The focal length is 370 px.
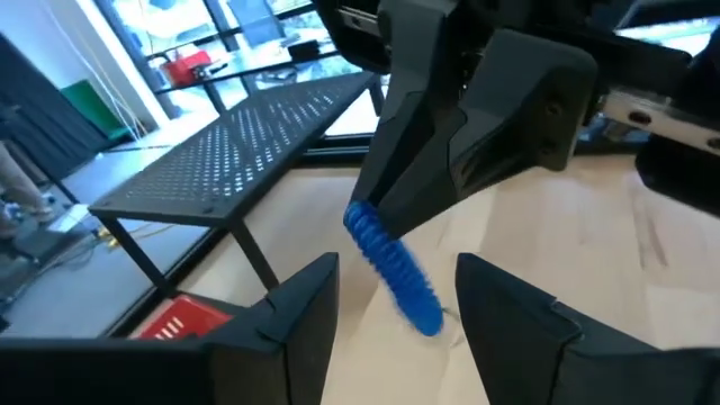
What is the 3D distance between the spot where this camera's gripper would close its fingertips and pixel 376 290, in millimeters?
288

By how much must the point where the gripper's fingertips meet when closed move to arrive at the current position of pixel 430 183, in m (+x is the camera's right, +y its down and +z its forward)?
(0.011, -0.026, 0.006)

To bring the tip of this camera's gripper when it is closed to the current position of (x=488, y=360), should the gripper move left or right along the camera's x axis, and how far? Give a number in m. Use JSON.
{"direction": "right", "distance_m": 0.019}

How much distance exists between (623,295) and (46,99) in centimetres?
485.9

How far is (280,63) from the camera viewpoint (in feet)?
6.569

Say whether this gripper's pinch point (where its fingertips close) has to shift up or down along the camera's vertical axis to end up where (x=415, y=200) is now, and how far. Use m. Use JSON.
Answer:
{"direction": "up", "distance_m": 0.021}

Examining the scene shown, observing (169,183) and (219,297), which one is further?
(219,297)

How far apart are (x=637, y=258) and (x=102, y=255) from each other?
2.941 metres

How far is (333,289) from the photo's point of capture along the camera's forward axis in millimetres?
91

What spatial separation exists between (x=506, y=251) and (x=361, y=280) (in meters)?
0.158

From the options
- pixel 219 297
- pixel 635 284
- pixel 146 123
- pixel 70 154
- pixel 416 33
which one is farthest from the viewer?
pixel 146 123

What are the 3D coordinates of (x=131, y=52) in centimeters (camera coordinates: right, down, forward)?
(-270.3, -179.0, 419.3)

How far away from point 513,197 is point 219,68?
2.418 m

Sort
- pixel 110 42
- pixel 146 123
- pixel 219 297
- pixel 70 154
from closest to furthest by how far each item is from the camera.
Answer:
pixel 219 297
pixel 70 154
pixel 110 42
pixel 146 123

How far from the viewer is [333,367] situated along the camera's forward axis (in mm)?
330

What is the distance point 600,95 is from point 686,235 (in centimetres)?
32.0

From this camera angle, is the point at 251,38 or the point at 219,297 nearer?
the point at 219,297

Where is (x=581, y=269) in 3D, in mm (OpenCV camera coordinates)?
(202, 59, 336)

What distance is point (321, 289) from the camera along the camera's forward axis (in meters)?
0.079

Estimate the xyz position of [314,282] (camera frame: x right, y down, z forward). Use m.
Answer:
(-0.011, 0.017, 0.083)

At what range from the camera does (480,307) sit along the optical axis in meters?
0.087

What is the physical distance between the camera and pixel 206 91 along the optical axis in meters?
2.709

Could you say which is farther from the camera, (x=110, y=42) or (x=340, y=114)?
(x=110, y=42)

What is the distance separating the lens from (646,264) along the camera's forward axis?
0.319m

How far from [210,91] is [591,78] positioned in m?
3.001

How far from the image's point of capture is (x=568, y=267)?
341mm

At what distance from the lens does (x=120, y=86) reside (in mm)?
4235
